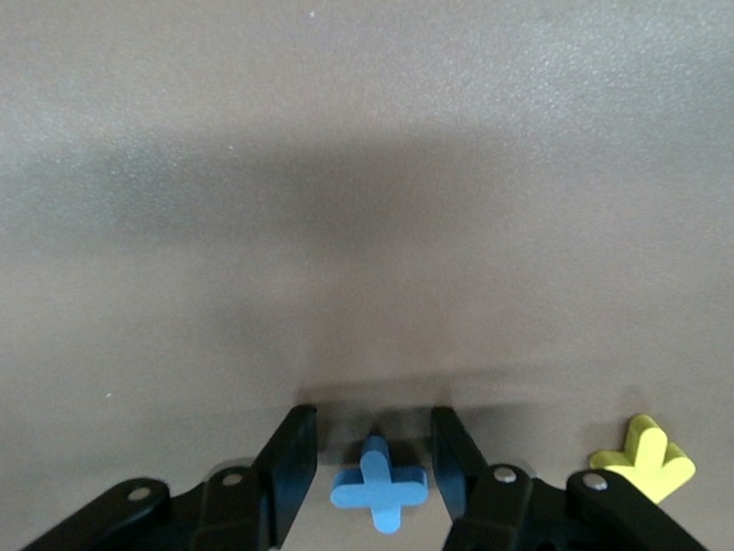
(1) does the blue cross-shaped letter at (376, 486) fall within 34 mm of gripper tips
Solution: yes
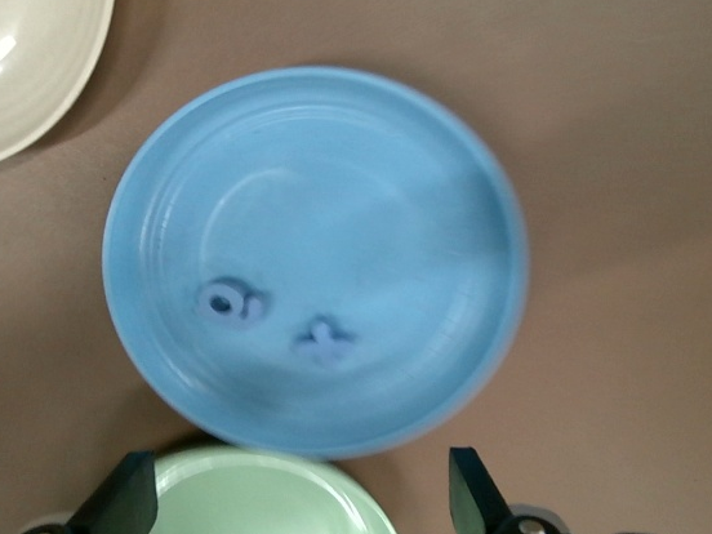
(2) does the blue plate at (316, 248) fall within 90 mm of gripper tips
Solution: no
